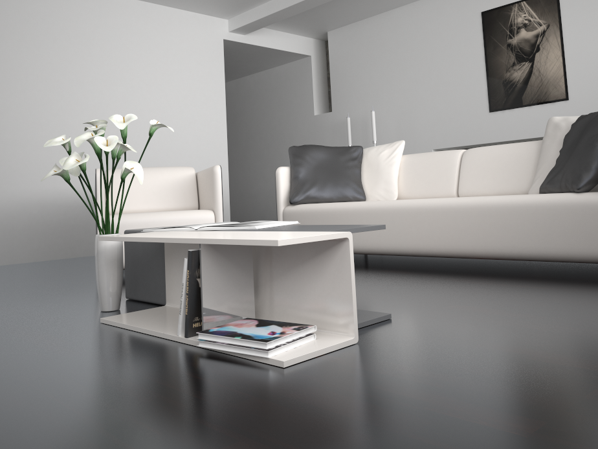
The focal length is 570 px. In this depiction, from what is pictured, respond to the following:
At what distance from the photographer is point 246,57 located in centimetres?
711

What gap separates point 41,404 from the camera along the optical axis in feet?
4.22

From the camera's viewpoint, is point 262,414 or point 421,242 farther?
point 421,242

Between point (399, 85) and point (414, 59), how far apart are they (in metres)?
0.32

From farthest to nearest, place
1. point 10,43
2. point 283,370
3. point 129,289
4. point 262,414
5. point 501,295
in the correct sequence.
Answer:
1. point 10,43
2. point 129,289
3. point 501,295
4. point 283,370
5. point 262,414

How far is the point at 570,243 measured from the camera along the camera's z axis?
273 centimetres

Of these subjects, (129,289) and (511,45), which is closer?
(129,289)

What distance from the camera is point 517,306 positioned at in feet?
6.88

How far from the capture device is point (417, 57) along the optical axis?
6018 millimetres

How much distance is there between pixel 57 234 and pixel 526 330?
169 inches

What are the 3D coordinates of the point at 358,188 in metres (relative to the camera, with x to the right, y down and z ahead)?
(0.42, -0.25, 4.04)

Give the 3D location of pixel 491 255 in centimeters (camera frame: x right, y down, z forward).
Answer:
(100, 16, 302)

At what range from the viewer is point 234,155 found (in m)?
8.47

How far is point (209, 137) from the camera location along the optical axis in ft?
20.0

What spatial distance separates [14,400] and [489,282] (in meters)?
2.00

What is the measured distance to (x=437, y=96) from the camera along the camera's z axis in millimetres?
5884

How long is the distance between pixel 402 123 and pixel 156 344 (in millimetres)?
4949

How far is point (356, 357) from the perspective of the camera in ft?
5.03

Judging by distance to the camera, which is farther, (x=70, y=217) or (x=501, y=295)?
(x=70, y=217)

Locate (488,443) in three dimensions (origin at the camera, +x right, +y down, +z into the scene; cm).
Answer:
(31, 36, 100)

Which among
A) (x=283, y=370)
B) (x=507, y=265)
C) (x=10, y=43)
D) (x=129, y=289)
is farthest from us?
(x=10, y=43)

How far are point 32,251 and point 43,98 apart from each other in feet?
4.35

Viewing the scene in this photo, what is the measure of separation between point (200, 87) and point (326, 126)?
1.78 m
